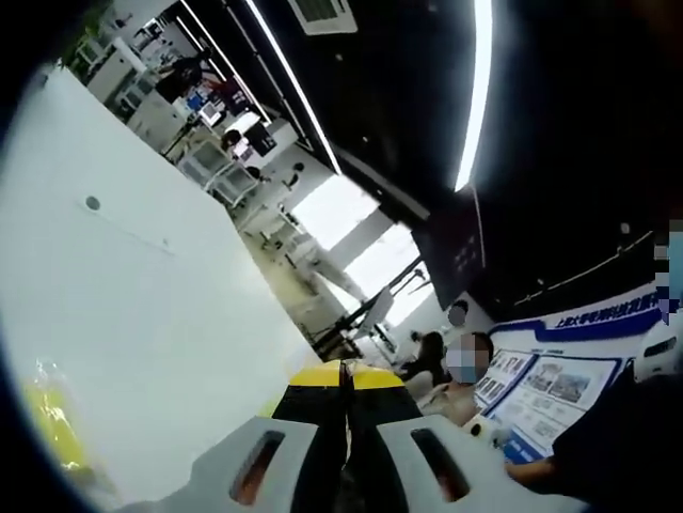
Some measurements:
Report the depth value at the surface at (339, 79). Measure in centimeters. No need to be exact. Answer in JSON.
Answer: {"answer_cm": 277}
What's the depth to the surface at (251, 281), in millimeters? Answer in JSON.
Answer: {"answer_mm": 716}
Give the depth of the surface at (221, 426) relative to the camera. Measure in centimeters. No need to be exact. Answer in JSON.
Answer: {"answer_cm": 21}
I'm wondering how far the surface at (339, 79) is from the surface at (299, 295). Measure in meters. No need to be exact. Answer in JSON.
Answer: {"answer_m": 3.84}
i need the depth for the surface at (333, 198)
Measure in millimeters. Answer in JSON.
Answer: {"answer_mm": 5714}
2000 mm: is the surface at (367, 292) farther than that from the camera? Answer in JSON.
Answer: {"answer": true}
